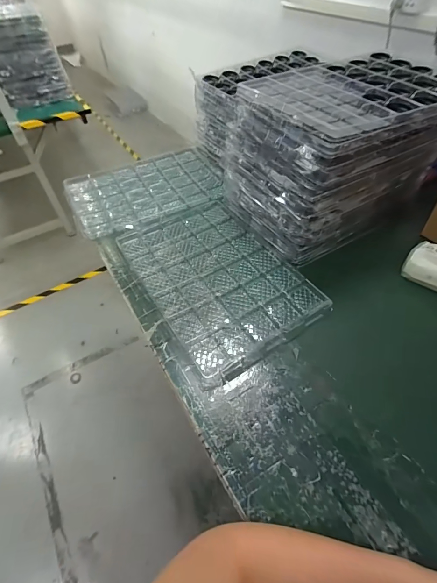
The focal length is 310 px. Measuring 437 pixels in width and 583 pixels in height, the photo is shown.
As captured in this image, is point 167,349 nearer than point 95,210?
Yes

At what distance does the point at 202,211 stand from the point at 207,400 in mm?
513

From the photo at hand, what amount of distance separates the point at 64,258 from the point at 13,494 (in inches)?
44.86

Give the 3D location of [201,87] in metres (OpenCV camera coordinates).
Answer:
(-0.049, -0.600, 0.906)

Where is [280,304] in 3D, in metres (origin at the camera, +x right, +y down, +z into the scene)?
(0.128, 0.026, 0.634)

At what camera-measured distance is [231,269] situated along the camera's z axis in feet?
2.29

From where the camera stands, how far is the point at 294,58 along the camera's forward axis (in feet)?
3.32

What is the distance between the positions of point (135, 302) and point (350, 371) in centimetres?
71.2

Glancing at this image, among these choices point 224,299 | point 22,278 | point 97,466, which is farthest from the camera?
point 22,278

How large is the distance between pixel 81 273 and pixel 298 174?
1476 millimetres

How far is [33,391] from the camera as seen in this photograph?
1.33 metres

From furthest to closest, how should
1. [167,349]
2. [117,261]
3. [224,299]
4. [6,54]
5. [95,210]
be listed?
[6,54]
[95,210]
[117,261]
[224,299]
[167,349]

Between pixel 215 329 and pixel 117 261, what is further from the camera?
pixel 117 261

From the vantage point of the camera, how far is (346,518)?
1.325ft

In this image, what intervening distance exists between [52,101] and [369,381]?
68.83 inches

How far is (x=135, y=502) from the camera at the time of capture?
3.451 feet

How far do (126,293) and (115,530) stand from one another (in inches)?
33.73

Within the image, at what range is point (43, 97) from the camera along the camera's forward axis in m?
1.42

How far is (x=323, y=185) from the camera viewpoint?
1.853 feet

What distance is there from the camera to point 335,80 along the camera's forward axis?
0.69m

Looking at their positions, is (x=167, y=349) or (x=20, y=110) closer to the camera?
(x=167, y=349)

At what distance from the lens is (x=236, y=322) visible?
607 millimetres

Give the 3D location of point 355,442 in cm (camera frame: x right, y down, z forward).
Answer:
(20.4, 22.5, 46.2)
